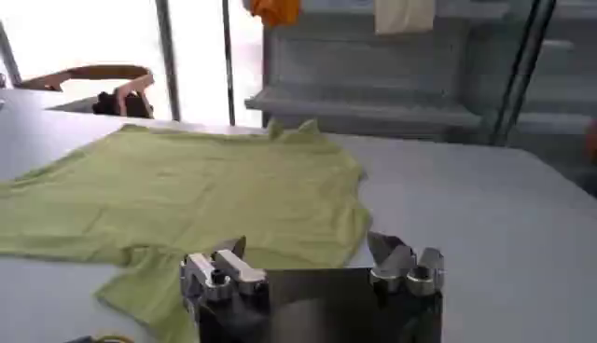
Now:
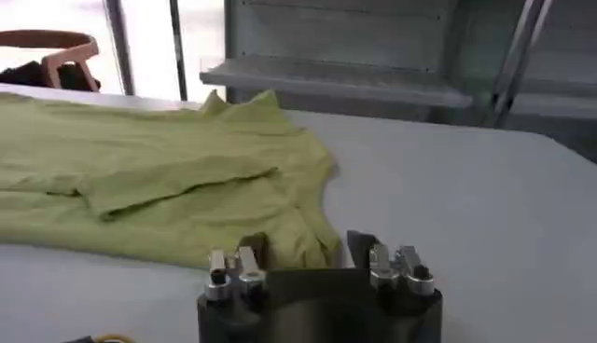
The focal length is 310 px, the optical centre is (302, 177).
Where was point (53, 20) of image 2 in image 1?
[117, 56]
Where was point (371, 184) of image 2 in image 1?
[392, 185]
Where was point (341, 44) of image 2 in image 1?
[365, 71]
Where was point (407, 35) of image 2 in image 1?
[424, 63]
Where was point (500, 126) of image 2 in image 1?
[508, 142]
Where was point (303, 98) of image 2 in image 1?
[331, 118]
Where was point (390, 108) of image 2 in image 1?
[410, 127]
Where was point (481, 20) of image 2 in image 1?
[491, 48]
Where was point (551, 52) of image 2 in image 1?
[559, 74]
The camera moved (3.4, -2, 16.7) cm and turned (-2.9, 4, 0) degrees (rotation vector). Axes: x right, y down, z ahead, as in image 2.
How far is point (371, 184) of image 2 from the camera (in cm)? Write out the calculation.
Match in image 1: (392, 185)
Lens distortion: small
Without the rotation = (392, 185) rotated by (2.9, -4, 0) degrees = (369, 169)
Shift in y = 169 − 184 = -15 px
Pixels from centre = 169 − 177 = -8 px
Depth = (focal length × move down − pixels from centre × move ahead) ÷ shift = (310 × (-2) − (-8) × 16.7) ÷ (-15) = (-620 − (-133.6)) ÷ (-15) = -486.4 ÷ (-15) = 32.4 cm
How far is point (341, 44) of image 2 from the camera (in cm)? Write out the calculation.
Match in image 1: (365, 71)
Lens distortion: small
Without the rotation = (365, 71) rotated by (2.9, -4, 0) degrees = (344, 55)
Shift in y = 55 − 44 = 11 px
Pixels from centre = 55 − 177 = -122 px
Depth = (focal length × move down − pixels from centre × move ahead) ÷ shift = (310 × (-2) − (-122) × 16.7) ÷ 11 = (-620 − (-2037.4)) ÷ 11 = 1417.4 ÷ 11 = 128.9 cm
